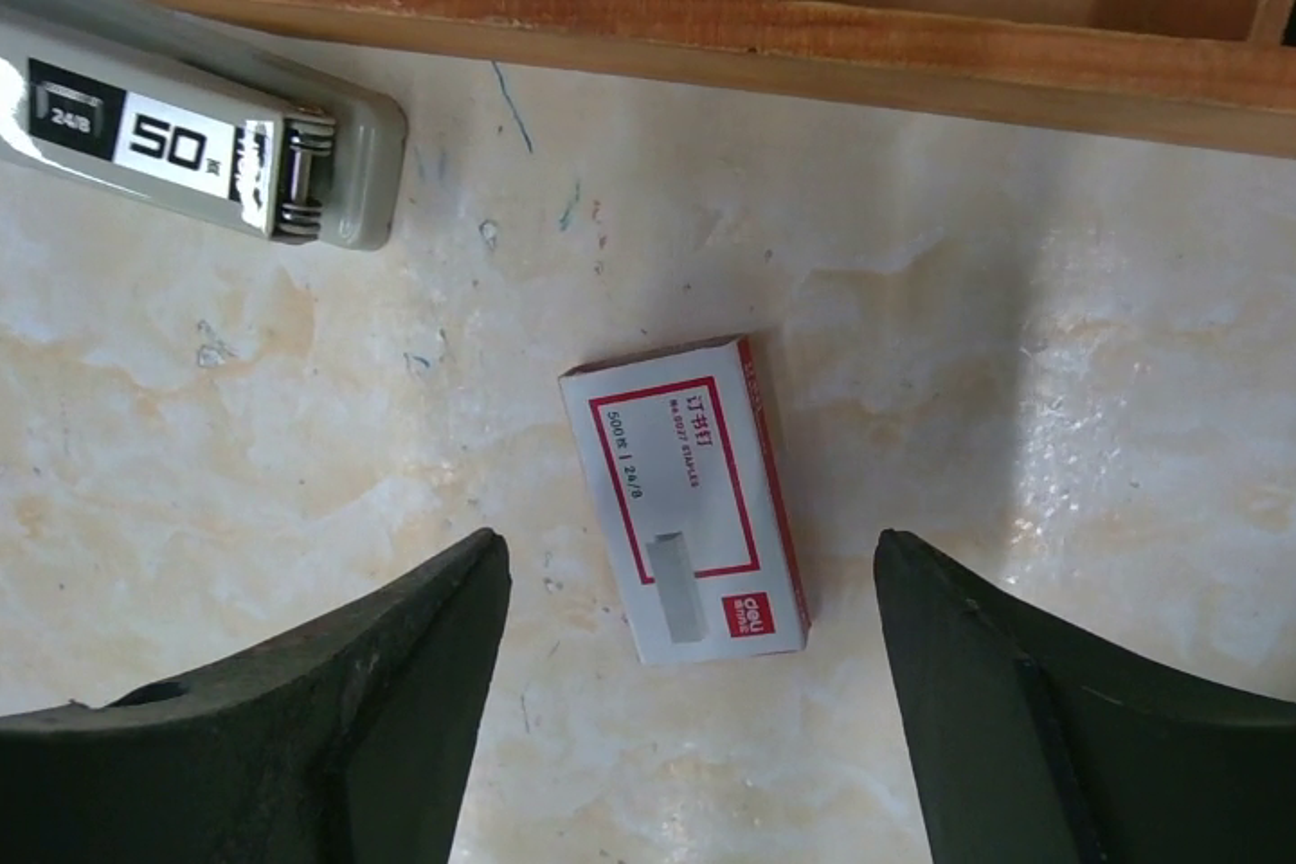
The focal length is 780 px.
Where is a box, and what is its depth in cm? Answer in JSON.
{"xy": [666, 405], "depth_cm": 15.7}
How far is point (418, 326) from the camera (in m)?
0.177
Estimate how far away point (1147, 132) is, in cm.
12.8
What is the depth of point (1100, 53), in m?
0.093
